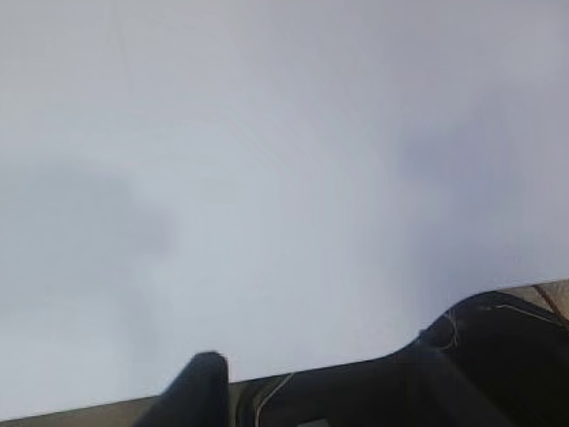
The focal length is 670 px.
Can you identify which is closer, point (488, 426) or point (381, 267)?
point (488, 426)

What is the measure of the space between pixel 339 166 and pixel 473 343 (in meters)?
0.781

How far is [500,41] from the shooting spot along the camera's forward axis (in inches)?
13.94

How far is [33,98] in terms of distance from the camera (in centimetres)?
32.7

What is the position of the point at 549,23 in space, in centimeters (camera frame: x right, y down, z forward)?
(14.2, -10.2, 35.8)

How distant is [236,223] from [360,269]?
67 millimetres

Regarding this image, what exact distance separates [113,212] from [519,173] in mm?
208

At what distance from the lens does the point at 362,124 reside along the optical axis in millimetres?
343

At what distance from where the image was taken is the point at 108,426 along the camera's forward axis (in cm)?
113.7

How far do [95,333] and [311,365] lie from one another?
0.104 m

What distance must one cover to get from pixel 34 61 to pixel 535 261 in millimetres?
270

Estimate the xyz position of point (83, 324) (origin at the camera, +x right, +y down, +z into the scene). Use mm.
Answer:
(-95, 53, 321)

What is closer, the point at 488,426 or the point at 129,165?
the point at 488,426

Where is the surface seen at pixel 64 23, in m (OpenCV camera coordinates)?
(-0.106, -0.092, 0.331)

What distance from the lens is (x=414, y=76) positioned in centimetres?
34.8

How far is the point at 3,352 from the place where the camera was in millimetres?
316

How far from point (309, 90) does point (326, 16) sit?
3.9 centimetres

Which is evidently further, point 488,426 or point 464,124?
point 464,124

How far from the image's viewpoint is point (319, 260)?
33.5 centimetres

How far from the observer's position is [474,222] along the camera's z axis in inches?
13.60

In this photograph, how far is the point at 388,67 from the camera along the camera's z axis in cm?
34.7
